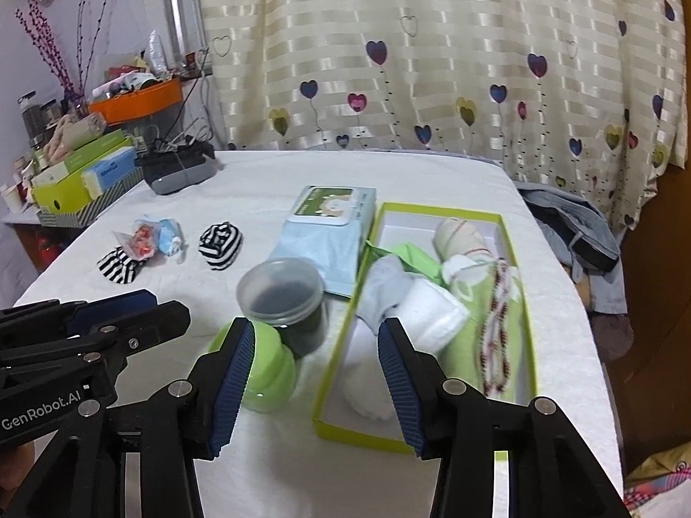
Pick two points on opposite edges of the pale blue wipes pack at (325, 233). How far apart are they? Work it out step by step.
Real size ≈ 7.8 cm
Edges: (284, 222), (364, 244)
Apparent size = √((364 − 284)² + (244 − 222)²) = 83 px
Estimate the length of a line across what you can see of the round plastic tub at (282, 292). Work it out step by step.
Real size ≈ 8.0 cm
Edges: (252, 269), (326, 328)
Apparent size = √((326 − 252)² + (328 − 269)²) = 95 px
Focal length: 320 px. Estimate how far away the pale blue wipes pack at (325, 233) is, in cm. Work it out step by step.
Distance = focal length × real size ÷ apparent size = 320 × 7.8 ÷ 83 = 30.1 cm
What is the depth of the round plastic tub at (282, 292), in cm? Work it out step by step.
Distance = focal length × real size ÷ apparent size = 320 × 8.0 ÷ 95 = 26.9 cm
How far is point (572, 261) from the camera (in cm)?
50.5
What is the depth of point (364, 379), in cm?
22.0
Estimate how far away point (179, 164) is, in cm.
56.2
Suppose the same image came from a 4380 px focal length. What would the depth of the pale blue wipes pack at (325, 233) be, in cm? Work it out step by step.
Distance = focal length × real size ÷ apparent size = 4380 × 7.8 ÷ 83 = 411.6 cm
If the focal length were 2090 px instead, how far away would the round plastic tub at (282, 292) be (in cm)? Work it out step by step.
Distance = focal length × real size ÷ apparent size = 2090 × 8.0 ÷ 95 = 176.0 cm
